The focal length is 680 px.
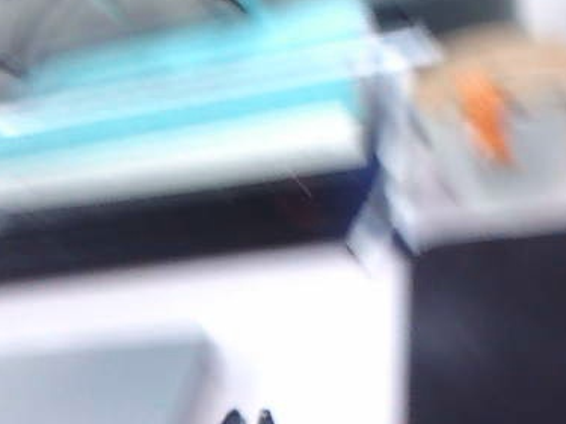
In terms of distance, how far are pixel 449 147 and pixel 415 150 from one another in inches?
2.69

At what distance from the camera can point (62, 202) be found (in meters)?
0.46

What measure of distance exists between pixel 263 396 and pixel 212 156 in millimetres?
161

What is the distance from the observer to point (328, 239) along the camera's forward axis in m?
0.41

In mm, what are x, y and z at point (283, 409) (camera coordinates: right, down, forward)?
(0, 90, 323)

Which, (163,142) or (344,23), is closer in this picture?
(163,142)

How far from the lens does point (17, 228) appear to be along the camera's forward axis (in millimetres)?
459

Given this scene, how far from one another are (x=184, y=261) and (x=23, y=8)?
1.033 ft

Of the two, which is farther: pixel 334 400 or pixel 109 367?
pixel 109 367

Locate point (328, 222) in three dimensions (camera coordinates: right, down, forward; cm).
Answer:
(2.7, 0.6, 40.7)

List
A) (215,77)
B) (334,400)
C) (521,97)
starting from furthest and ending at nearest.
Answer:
(215,77)
(521,97)
(334,400)

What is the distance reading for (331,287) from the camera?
0.39 metres

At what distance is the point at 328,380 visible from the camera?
331 millimetres

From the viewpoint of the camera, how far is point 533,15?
1.410 feet

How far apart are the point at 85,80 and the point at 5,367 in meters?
0.23

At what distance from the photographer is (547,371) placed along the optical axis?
30.0 cm

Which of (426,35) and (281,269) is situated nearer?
(281,269)

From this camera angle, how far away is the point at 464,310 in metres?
0.35

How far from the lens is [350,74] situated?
1.353 ft

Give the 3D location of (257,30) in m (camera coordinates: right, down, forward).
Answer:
(-0.020, -0.138, 0.514)

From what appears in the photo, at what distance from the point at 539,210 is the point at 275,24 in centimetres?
24.3

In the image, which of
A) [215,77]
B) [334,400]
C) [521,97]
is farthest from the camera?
[215,77]

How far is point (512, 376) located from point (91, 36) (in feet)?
1.49
